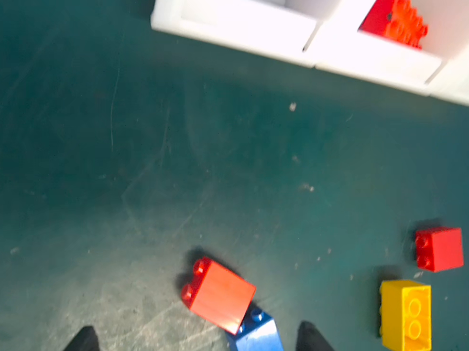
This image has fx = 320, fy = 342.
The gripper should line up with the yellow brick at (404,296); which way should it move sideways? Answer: Right
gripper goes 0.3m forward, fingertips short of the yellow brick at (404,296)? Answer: No
